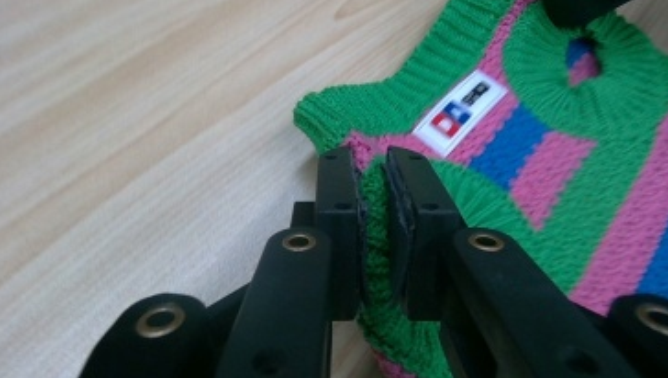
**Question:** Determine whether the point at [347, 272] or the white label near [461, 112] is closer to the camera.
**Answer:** the point at [347, 272]

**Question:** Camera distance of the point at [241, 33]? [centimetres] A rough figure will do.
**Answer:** 16 centimetres

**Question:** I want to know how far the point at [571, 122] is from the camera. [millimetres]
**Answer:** 131 millimetres

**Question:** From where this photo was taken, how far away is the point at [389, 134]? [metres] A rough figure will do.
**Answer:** 0.12 metres

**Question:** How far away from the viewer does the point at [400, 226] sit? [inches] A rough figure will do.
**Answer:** 3 inches

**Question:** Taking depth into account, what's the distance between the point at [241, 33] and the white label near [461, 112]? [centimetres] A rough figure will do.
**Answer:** 9 centimetres

